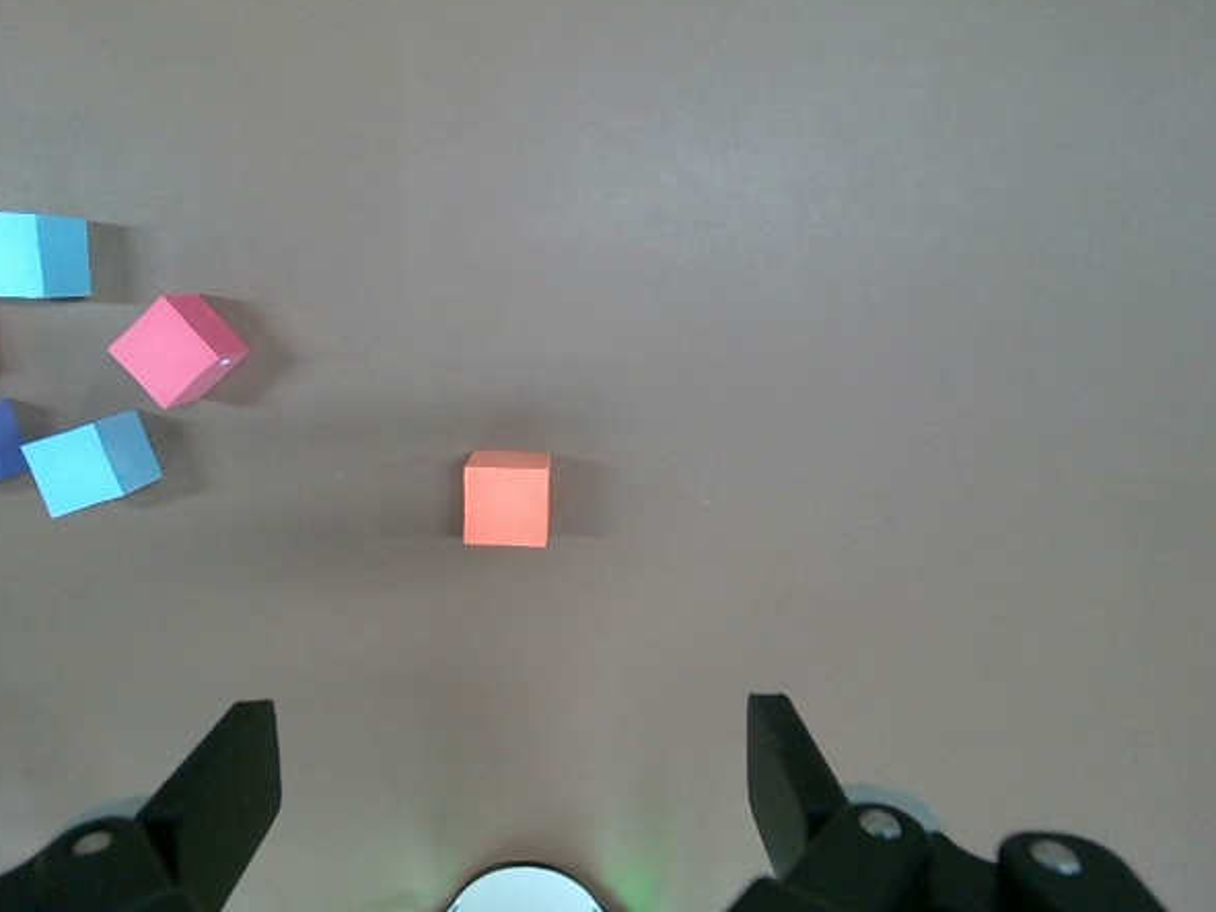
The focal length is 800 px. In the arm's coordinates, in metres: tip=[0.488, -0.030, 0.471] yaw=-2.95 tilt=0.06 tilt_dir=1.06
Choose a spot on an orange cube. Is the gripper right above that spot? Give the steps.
Orange cube: at (505, 480)
Where the gripper would land: (570, 398)
Error right in the image ≈ -0.048 m
Error up in the image ≈ -0.052 m
Image right, in the arm's axes = (cos(yaw), sin(yaw)) = (cos(-2.95), sin(-2.95)) = (-0.982, -0.190)
Image up, in the arm's axes = (-sin(yaw), cos(yaw)) = (0.190, -0.982)
Move = error right × image right + error up × image up = -0.048 × (-0.982, -0.190) + (-0.052) × (0.190, -0.982) = (0.037, 0.060) m
Goal = tip + move = (0.488, -0.030) + (0.037, 0.060) = (0.525, 0.030) m
Distance to move = √(0.037² + 0.060²) = 0.070 m
Lined up (within 0.02 m)? 0.070 ≥ 0.02, so no
